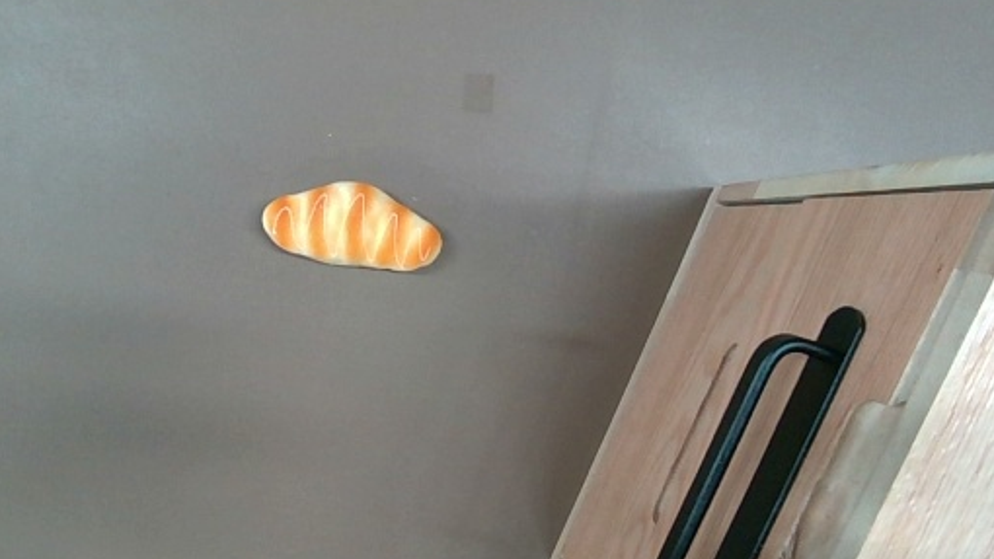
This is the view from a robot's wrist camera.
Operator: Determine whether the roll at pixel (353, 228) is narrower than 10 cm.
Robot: Yes.
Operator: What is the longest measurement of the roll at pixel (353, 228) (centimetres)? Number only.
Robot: 13.4
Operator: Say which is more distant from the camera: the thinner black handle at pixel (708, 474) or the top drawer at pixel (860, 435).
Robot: thinner black handle
